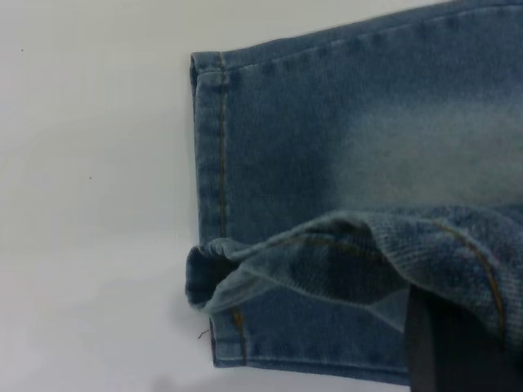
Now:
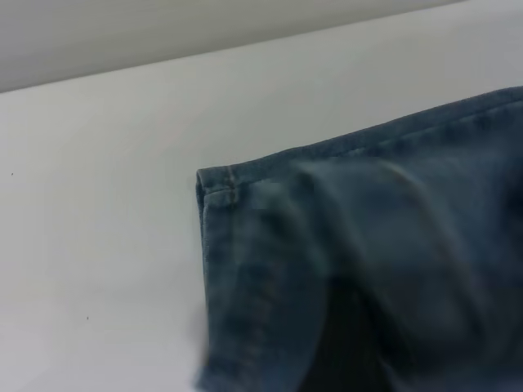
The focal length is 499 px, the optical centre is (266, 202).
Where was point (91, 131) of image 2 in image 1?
[94, 15]
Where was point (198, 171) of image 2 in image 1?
[193, 54]
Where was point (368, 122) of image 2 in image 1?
[349, 19]
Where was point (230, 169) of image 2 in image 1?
[221, 54]
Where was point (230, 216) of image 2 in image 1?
[220, 95]
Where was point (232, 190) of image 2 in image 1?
[223, 73]
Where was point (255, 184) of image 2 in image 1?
[244, 68]
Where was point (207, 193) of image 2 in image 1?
[200, 73]
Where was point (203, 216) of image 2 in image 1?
[195, 94]
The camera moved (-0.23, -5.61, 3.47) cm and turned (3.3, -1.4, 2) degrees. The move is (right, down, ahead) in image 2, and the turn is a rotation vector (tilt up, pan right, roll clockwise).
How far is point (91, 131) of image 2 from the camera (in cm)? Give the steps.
Match in image 1: (94, 15)
Lens distortion: small
With the camera's turn undone = (94, 15) rotated by (-3.3, 1.4, -2) degrees = (105, 54)
Parallax in y = 54 − 131 = -77 px
Pixels from centre = 54 − 202 = -148 px
Depth = (focal length × move down − pixels from centre × move ahead) / parallax = (499 × (-5.61) − (-148) × 3.47) / (-77) = (-2799.39 − (-513.56)) / (-77) = -2285.83 / (-77) = 29.7 cm
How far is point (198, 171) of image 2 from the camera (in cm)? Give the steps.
Match in image 1: (193, 54)
Lens distortion: small
With the camera's turn undone = (193, 54) rotated by (-3.3, 1.4, -2) degrees = (202, 88)
Parallax in y = 88 − 171 = -83 px
Pixels from centre = 88 − 202 = -114 px
Depth = (focal length × move down − pixels from centre × move ahead) / parallax = (499 × (-5.61) − (-114) × 3.47) / (-83) = (-2799.39 − (-395.58)) / (-83) = -2403.81 / (-83) = 29.0 cm
